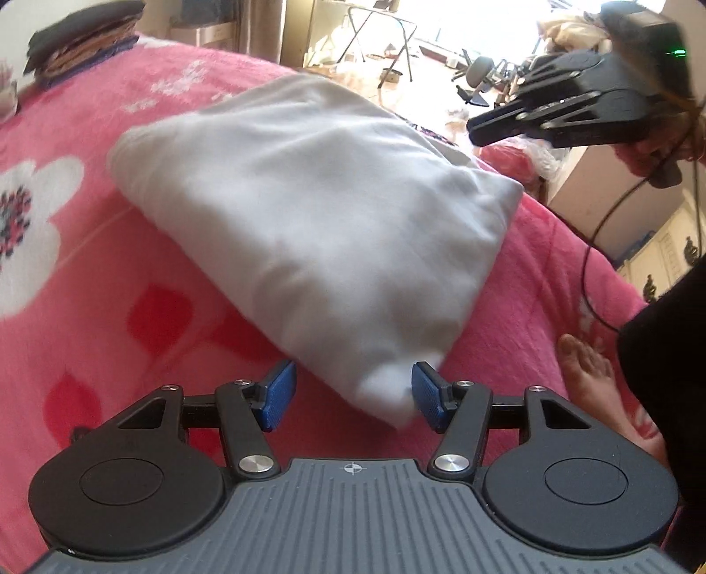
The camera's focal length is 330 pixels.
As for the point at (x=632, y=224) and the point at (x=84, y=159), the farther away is the point at (x=632, y=224).
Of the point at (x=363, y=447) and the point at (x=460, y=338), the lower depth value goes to the point at (x=363, y=447).
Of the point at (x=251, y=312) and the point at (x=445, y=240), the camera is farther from the point at (x=445, y=240).
